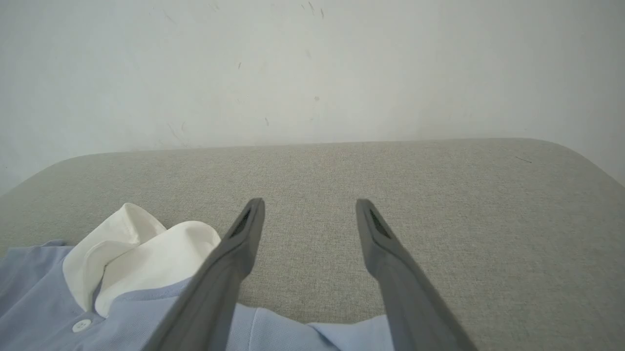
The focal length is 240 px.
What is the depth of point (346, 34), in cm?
43.7
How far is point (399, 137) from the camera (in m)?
0.550
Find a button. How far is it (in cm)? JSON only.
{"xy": [83, 323], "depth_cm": 19.1}
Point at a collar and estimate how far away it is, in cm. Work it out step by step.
Location: (133, 255)
Opposite edges: (67, 283), (197, 221)
Size in the image = √((197 - 67)² + (283 - 221)²) = 144 px
Actual size ≈ 12.9 cm
Distance = focal length × actual size / size in the image = 240 × 12.9 / 144 = 21.5 cm
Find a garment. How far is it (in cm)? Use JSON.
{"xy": [90, 294], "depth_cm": 21.0}
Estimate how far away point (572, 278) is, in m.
0.193
